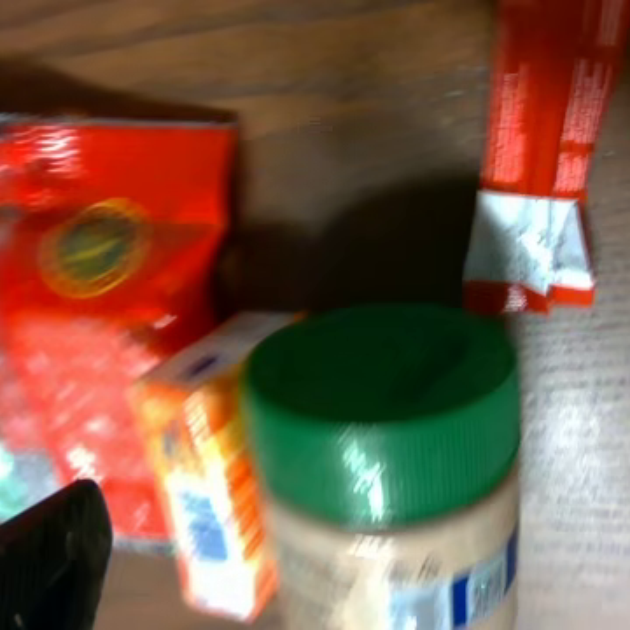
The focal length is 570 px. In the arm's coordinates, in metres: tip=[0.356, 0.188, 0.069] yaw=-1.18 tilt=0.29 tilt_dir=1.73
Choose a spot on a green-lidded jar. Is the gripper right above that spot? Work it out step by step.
Green-lidded jar: pixel (384, 401)
Going straight down, the gripper lands at: (396, 463)
Error right in the picture ≈ -0.005 m
Error up in the picture ≈ 0.008 m
Picture right, in the arm's axes = (cos(yaw), sin(yaw)) = (cos(-1.18), sin(-1.18)) = (0.381, -0.925)
Picture up, in the arm's axes = (-sin(yaw), cos(yaw)) = (0.925, 0.381)
Move = error right · picture right + error up · picture up = -0.005 · (0.381, -0.925) + 0.008 · (0.925, 0.381) = (0.005, 0.008) m
Target = tip + move = (0.356, 0.188) + (0.005, 0.008) = (0.361, 0.196) m
Length of the move = √(0.005² + 0.008²) = 0.009 m
Lined up (within 0.02 m)? 0.009 < 0.02, so yes
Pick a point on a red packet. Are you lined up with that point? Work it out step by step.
Red packet: pixel (562, 35)
Going straight down, the gripper lands at: (396, 463)
Error right in the picture ≈ 0.022 m
Error up in the picture ≈ 0.079 m
Picture right, in the arm's axes = (cos(yaw), sin(yaw)) = (cos(-1.18), sin(-1.18)) = (0.381, -0.925)
Picture up, in the arm's axes = (-sin(yaw), cos(yaw)) = (0.925, 0.381)
Move = error right · picture right + error up · picture up = 0.022 · (0.381, -0.925) + 0.079 · (0.925, 0.381) = (0.081, 0.010) m
Target = tip + move = (0.356, 0.188) + (0.081, 0.010) = (0.437, 0.198) m
Length of the move = √(0.081² + 0.010²) = 0.082 m
Lined up (within 0.02 m)? 0.082 ≥ 0.02, so no
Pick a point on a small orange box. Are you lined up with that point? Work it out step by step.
Small orange box: pixel (186, 394)
Going straight down, the gripper lands at: (396, 463)
Error right in the picture ≈ -0.055 m
Error up in the picture ≈ 0.000 m
Picture right, in the arm's axes = (cos(yaw), sin(yaw)) = (cos(-1.18), sin(-1.18)) = (0.381, -0.925)
Picture up, in the arm's axes = (-sin(yaw), cos(yaw)) = (0.925, 0.381)
Move = error right · picture right + error up · picture up = -0.055 · (0.381, -0.925) + 0.000 · (0.925, 0.381) = (-0.021, 0.051) m
Target = tip + move = (0.356, 0.188) + (-0.021, 0.051) = (0.335, 0.239) m
Length of the move = √((-0.021)² + 0.051²) = 0.055 m
Lined up (within 0.02 m)? 0.055 ≥ 0.02, so no
